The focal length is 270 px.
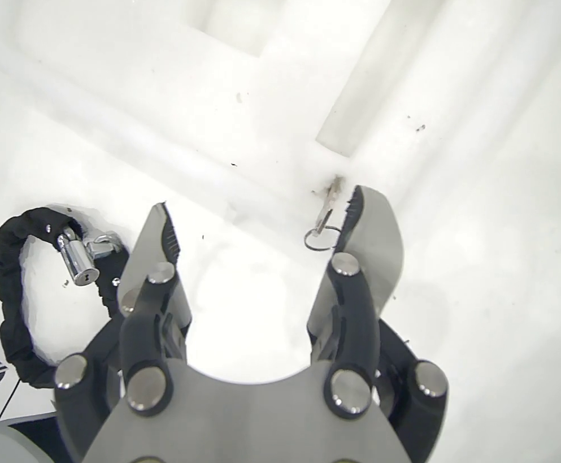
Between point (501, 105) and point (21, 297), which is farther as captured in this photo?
point (21, 297)

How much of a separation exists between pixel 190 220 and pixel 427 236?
0.177m

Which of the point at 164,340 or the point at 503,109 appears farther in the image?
the point at 503,109

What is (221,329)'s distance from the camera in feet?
0.816

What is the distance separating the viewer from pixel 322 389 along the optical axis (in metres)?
0.064

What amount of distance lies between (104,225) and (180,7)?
186 mm

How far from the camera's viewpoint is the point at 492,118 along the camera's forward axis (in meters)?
0.142

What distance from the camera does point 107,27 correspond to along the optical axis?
0.461 ft

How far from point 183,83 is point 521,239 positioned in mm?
238

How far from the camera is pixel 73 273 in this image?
0.657ft

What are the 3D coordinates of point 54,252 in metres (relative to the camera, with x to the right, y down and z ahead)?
(-0.227, 0.022, 0.251)

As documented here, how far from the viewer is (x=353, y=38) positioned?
128 millimetres

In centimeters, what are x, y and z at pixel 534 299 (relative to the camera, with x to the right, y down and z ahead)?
(17.7, 4.8, 19.2)

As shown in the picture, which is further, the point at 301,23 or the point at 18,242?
the point at 18,242

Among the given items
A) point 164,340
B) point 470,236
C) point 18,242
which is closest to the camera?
point 164,340

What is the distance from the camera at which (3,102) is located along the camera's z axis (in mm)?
201

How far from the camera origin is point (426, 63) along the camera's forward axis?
0.125 metres

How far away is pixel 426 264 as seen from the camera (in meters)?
0.196

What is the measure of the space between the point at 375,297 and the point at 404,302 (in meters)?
0.139

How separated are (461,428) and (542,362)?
3.51 inches

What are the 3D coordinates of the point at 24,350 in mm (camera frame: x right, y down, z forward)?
(-303, 144, 295)

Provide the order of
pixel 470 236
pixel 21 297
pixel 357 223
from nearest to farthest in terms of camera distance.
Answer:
pixel 357 223, pixel 470 236, pixel 21 297

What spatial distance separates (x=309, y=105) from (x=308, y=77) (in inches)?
0.58
